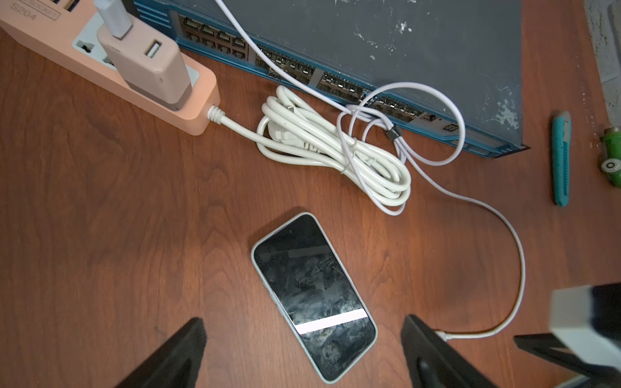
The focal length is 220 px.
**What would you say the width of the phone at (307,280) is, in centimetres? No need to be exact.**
8

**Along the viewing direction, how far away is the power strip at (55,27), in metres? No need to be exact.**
0.16

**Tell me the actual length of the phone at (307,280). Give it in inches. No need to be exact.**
6

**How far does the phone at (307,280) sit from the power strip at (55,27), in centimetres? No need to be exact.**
27

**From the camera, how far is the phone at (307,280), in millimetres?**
213

